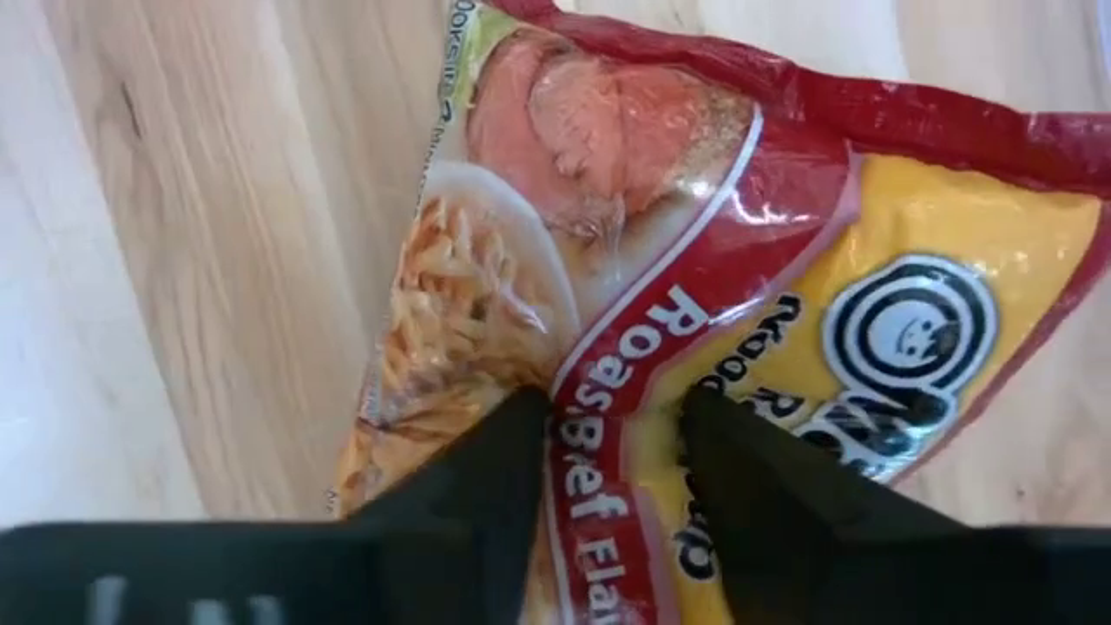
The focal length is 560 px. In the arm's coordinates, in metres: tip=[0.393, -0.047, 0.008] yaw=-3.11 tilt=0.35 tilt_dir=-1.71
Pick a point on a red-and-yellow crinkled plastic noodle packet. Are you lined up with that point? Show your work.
Red-and-yellow crinkled plastic noodle packet: pixel (695, 330)
Where the gripper would land: (616, 412)
Error right in the picture ≈ 0.007 m
Error up in the picture ≈ 0.017 m
Picture right, in the arm's axes = (cos(yaw), sin(yaw)) = (cos(-3.11), sin(-3.11)) = (-1.000, -0.032)
Picture up, in the arm's axes = (-sin(yaw), cos(yaw)) = (0.032, -1.000)
Move = error right * picture right + error up * picture up = 0.007 * (-1.000, -0.032) + 0.017 * (0.032, -1.000) = (-0.006, -0.017) m
New position = tip + move = (0.393, -0.047) + (-0.006, -0.017) = (0.387, -0.064) m
Length of the move = sqrt((-0.006)^2 + (-0.017)^2) = 0.018 m
Lined up (within 0.02 m)? 0.018 < 0.02, so yes
